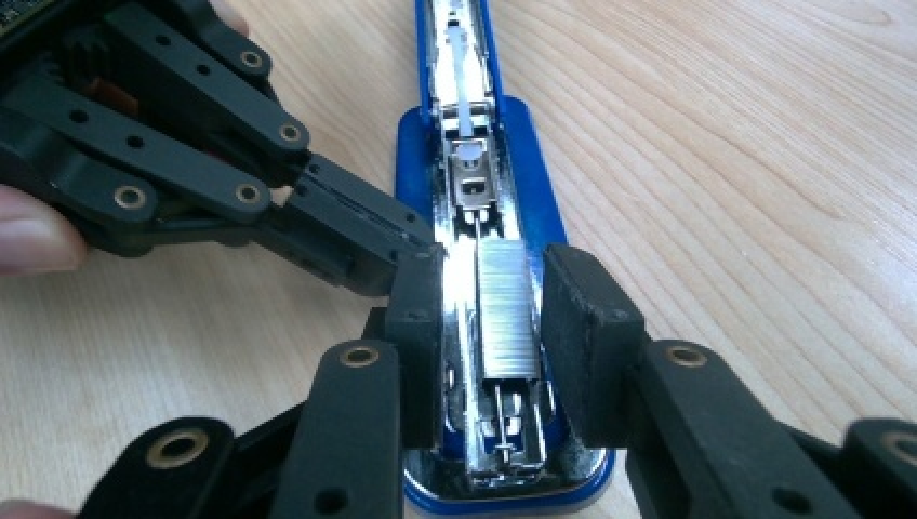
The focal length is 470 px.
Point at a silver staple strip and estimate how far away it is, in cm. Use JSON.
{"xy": [504, 284], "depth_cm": 10.0}
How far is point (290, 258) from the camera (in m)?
0.117
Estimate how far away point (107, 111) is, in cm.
9.4
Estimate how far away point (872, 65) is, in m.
0.180
